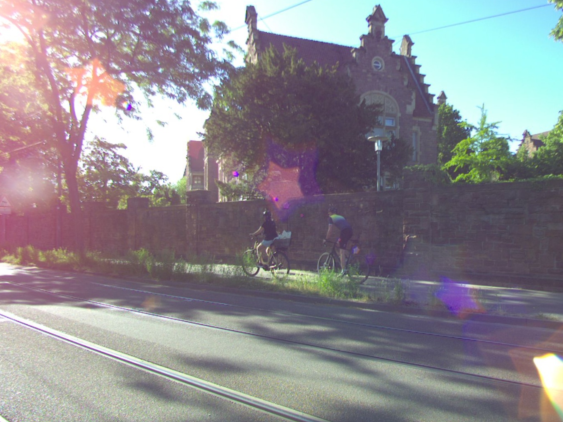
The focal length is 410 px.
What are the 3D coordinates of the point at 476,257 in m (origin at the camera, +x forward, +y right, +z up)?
(9.23, 4.53, -1.04)

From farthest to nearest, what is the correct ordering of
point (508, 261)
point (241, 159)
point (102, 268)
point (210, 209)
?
point (241, 159) → point (210, 209) → point (102, 268) → point (508, 261)

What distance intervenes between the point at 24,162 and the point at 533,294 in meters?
41.3

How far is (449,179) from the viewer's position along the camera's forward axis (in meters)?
10.4

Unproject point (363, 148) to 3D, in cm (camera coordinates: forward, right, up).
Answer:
(1838, 372, 273)

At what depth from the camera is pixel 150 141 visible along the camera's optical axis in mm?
20629

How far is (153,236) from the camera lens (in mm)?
18844

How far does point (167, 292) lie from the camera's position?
34.0 ft

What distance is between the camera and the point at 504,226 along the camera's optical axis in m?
8.82

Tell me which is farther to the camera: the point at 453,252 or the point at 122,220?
the point at 122,220

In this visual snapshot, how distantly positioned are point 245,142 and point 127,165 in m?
31.7

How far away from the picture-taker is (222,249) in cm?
1551

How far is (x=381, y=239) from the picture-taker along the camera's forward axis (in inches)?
431

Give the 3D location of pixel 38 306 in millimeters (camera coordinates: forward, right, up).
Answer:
(8703, -4861, -1877)

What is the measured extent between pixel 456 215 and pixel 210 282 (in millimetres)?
6343

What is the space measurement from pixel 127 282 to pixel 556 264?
437 inches

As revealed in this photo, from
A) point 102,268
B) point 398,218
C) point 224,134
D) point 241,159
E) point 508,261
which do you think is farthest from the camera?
point 241,159

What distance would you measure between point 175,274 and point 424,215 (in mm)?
6746

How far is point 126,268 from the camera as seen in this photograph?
13978 mm

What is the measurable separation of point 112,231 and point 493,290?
18.4 metres

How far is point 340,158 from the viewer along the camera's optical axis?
1810 centimetres

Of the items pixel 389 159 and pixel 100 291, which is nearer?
pixel 100 291

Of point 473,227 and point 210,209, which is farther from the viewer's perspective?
point 210,209
